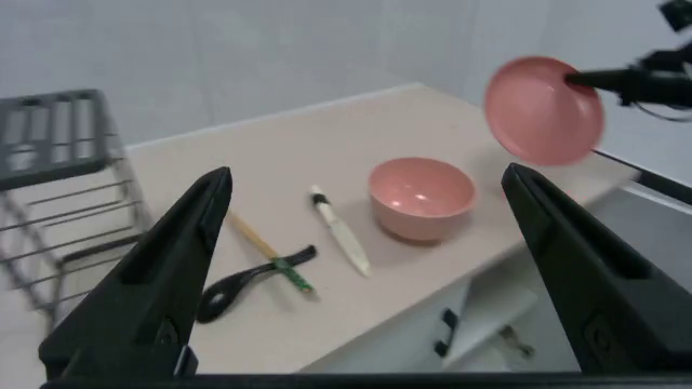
> I'd like the distance from the camera to the bowl at x=422, y=195. In mm, please. Reply in plain English.
Maybe 551mm.
> Quick one: depth of the plate at x=543, y=110 (mm)? Reply in plain English.
It's roughly 526mm from the lens.
> At what distance from the camera does the spot at x=594, y=329 appear (mm)? Reply in plain English.
81mm.
